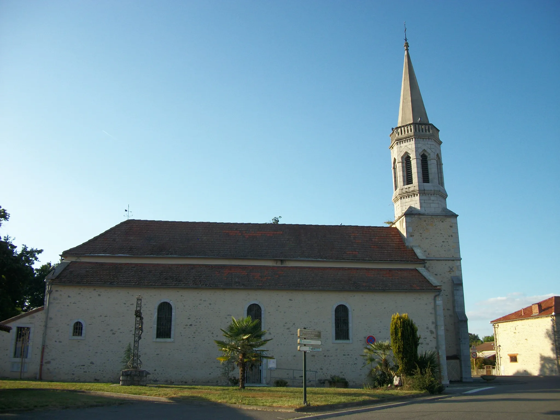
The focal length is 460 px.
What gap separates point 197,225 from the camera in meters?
27.5

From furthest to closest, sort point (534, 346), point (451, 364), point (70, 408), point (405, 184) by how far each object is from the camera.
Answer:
point (534, 346), point (405, 184), point (451, 364), point (70, 408)

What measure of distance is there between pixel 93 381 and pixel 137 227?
29.0 feet

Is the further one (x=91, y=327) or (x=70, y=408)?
(x=91, y=327)

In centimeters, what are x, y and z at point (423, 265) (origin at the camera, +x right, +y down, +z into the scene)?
(816, 315, 2597)

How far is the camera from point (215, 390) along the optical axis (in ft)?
54.1

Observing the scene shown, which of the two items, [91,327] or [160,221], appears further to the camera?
[160,221]

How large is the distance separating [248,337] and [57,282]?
35.4ft

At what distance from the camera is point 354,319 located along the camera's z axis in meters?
23.2

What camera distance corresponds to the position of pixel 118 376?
21.4 m

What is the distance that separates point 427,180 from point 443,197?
1402 mm

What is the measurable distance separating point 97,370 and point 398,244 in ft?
57.8

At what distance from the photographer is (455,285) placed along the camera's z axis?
25.9 metres

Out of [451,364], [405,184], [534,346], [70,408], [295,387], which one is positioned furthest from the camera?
[534,346]

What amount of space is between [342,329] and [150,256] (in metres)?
10.7

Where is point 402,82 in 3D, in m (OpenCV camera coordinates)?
(8.32, -8.63, 30.94)

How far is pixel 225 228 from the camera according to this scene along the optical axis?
2747 cm

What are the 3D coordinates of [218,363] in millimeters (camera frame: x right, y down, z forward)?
(-2964, 7362, 21875)

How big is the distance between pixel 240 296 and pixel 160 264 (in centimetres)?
482

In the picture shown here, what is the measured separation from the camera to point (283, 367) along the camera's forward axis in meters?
22.2

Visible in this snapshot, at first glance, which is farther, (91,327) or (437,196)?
(437,196)

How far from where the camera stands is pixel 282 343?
22531 mm

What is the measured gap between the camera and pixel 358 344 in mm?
22891
